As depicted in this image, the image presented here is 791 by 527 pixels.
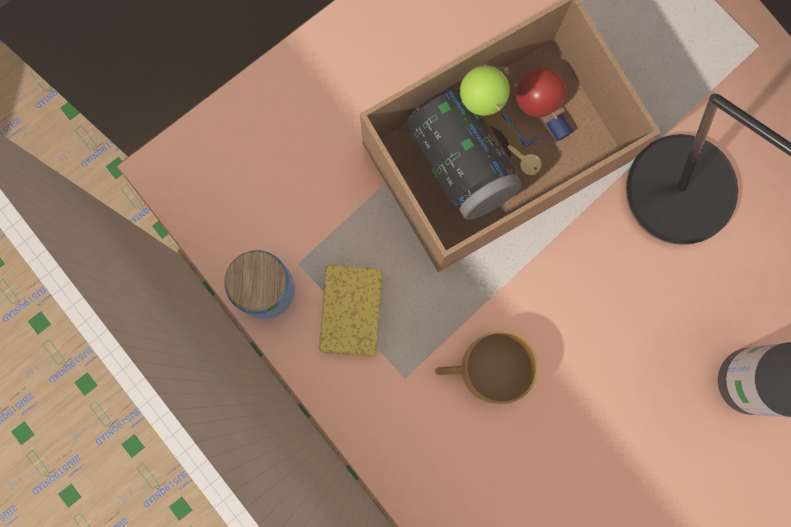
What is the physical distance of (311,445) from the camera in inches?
75.85

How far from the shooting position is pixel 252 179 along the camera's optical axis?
155.2 cm

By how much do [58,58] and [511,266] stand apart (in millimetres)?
692

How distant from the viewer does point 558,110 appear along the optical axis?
1.56m

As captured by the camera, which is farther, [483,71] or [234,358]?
[234,358]

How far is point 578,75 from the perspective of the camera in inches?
61.02

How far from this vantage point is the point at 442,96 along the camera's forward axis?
1.42 meters

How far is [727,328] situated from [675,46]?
0.39 metres

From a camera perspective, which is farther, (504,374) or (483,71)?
(504,374)

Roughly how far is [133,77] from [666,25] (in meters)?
0.84

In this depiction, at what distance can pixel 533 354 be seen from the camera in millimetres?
1449

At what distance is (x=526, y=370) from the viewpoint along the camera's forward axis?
152.1cm

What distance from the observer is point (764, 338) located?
1.53 m

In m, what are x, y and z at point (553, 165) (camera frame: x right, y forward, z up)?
(0.211, 1.551, 0.131)

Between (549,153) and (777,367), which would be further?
(549,153)

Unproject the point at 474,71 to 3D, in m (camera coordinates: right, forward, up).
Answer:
(0.095, 1.396, 0.232)

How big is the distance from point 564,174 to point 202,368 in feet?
1.79
